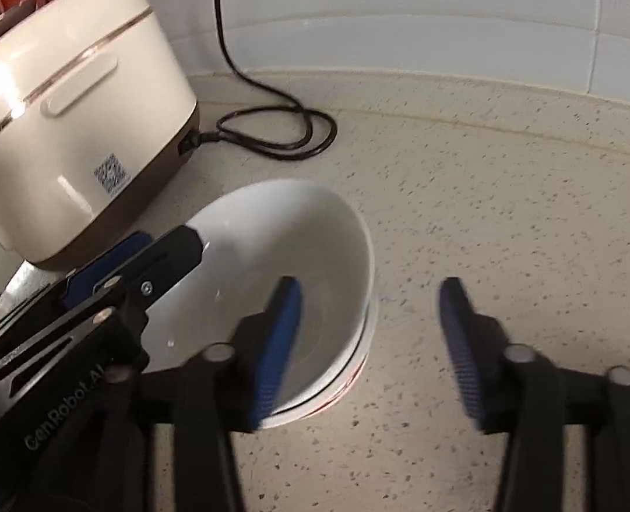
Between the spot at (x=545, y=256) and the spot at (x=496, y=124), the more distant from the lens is the spot at (x=496, y=124).
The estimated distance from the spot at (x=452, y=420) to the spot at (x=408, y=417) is 21 mm.
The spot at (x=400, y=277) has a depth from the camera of 203 mm.
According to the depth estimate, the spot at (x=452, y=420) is 148 mm from the camera.
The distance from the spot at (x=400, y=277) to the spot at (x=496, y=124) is 154 mm.
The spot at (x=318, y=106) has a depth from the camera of 334 mm.
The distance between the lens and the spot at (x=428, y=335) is 178 mm.
